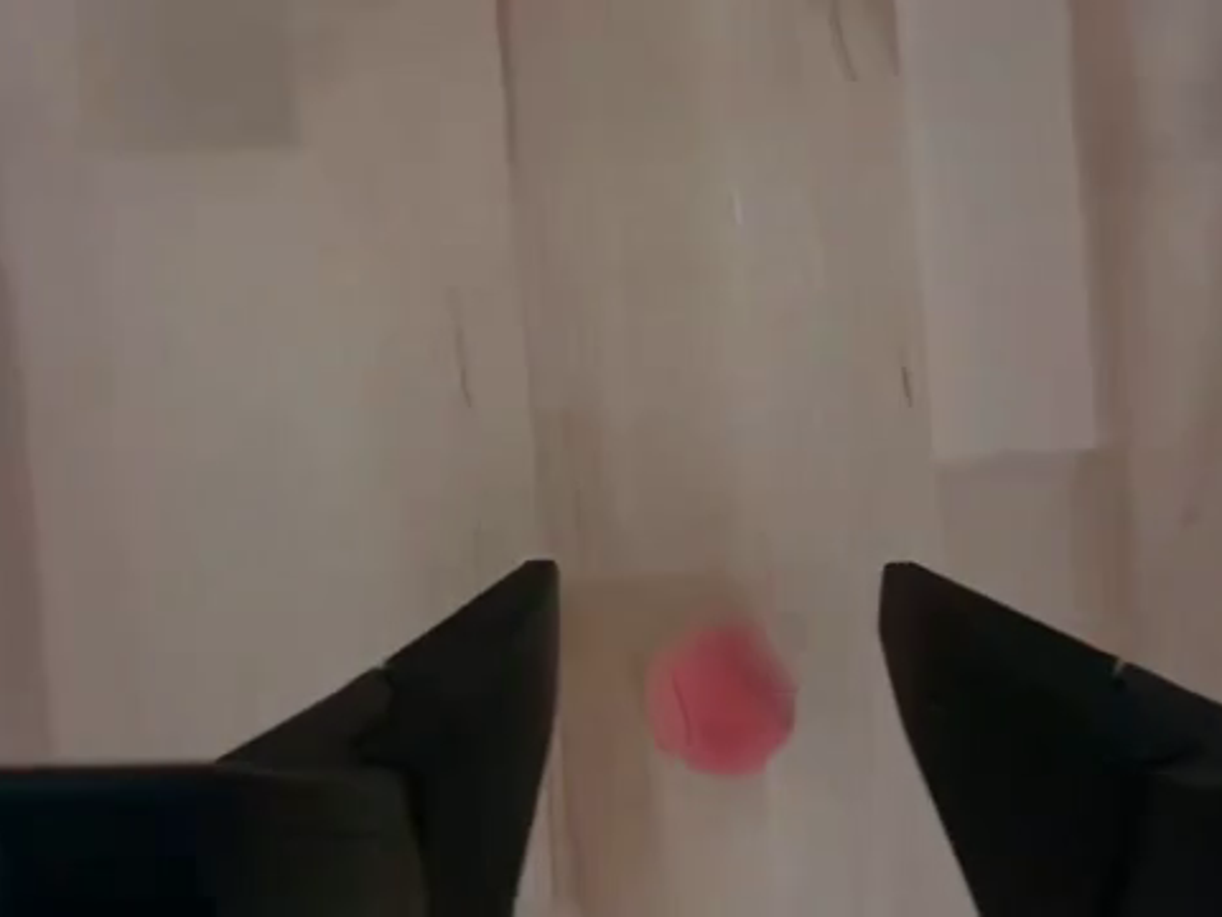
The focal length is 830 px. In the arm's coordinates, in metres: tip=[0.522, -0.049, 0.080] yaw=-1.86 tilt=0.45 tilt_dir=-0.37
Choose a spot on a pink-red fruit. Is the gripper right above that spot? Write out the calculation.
Pink-red fruit: pixel (719, 701)
Going straight down, the gripper lands at: (684, 585)
Gap right in the image ≈ 0.007 m
Gap up in the image ≈ -0.023 m
Image right, in the arm's axes = (cos(yaw), sin(yaw)) = (cos(-1.86), sin(-1.86)) = (-0.285, -0.958)
Image up, in the arm's axes = (-sin(yaw), cos(yaw)) = (0.958, -0.285)
Move = gap right × image right + gap up × image up = 0.007 × (-0.285, -0.958) + (-0.023) × (0.958, -0.285) = (-0.024, 0.000) m
Target = tip + move = (0.522, -0.049) + (-0.024, 0.000) = (0.498, -0.049) m
Length of the move = √((-0.024)² + 0.000²) = 0.024 m
Lined up (within 0.02 m)? 0.024 ≥ 0.02, so no
